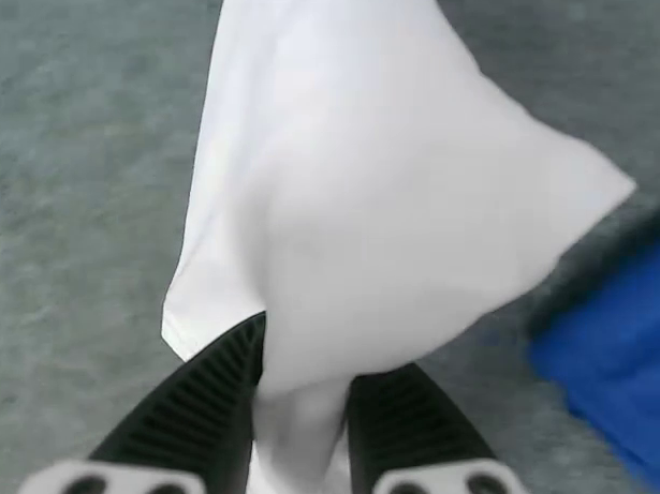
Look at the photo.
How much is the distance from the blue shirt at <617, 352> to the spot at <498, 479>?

about 16.1 cm

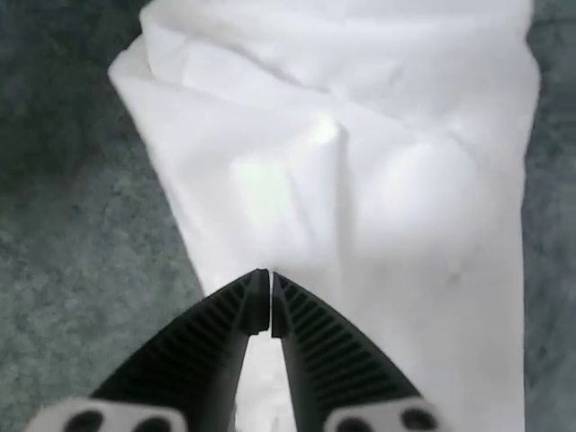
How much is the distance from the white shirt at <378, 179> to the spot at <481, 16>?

about 5.7 cm

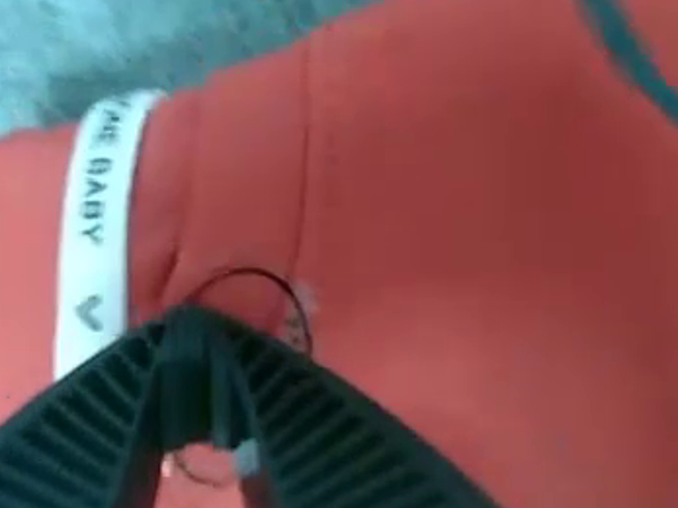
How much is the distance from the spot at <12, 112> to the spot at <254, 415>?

about 7.7 cm

